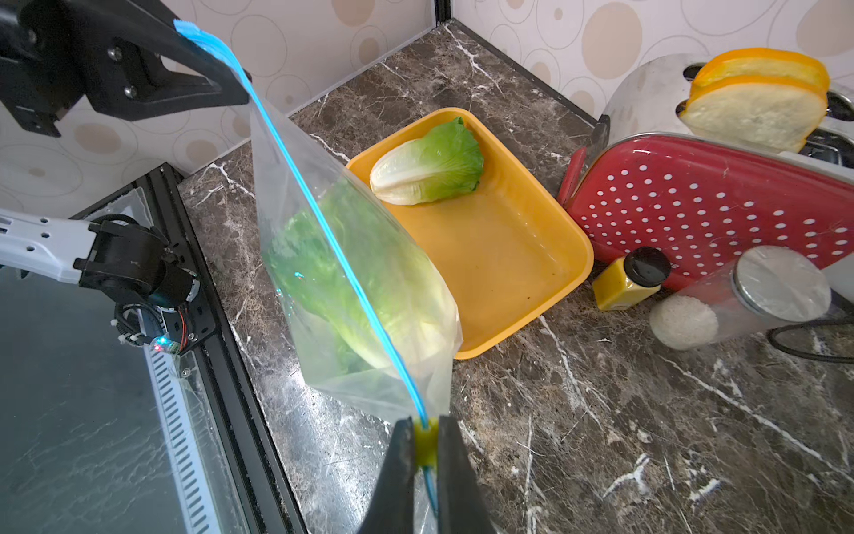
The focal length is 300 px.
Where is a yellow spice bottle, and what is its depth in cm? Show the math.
Pixel: (636, 275)
Edges: (596, 298), (667, 258)
Size in pixels = sqrt((667 - 596)^2 + (298 - 258)^2) = 81 px
True size: about 9.7 cm
Depth = focal length * true size / size in pixels = 300 * 9.7 / 81 = 35.9 cm
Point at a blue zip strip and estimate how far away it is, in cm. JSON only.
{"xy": [209, 41], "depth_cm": 17.9}
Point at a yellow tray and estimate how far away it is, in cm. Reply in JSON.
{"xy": [502, 241], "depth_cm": 47.5}
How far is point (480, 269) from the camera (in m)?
0.462
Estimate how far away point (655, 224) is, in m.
0.346
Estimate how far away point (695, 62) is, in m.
0.330
